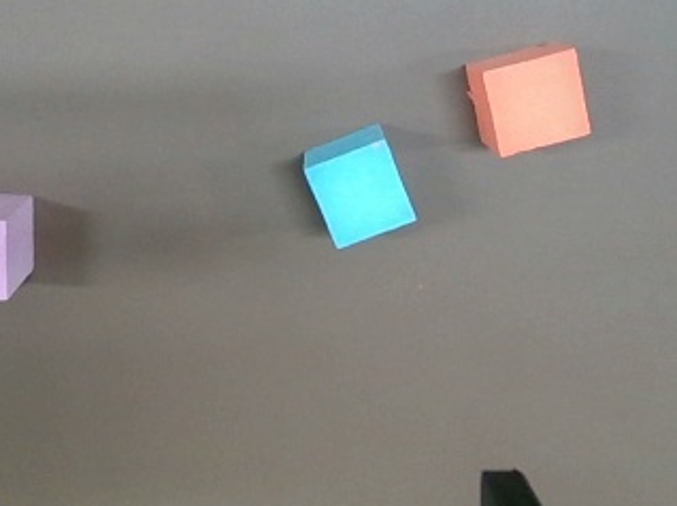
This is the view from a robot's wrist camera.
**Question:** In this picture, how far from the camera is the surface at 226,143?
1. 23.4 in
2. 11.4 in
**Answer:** 1

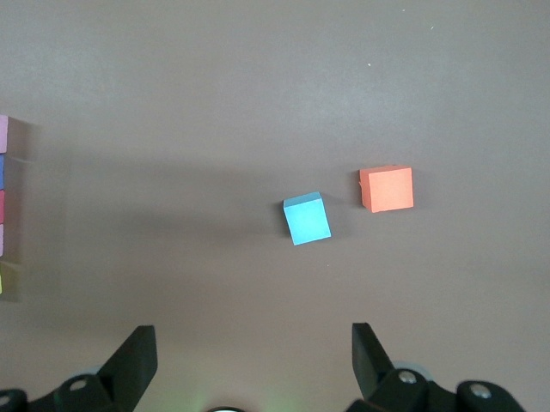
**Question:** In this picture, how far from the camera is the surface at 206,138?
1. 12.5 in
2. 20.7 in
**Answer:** 2

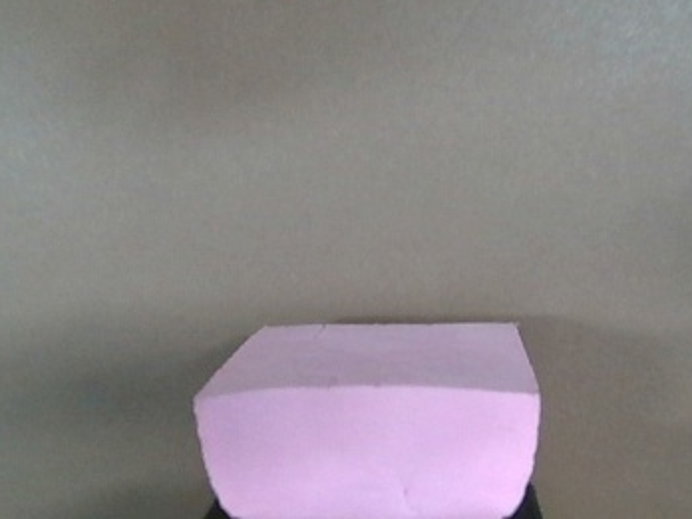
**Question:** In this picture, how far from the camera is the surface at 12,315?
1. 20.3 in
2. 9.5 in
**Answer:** 2

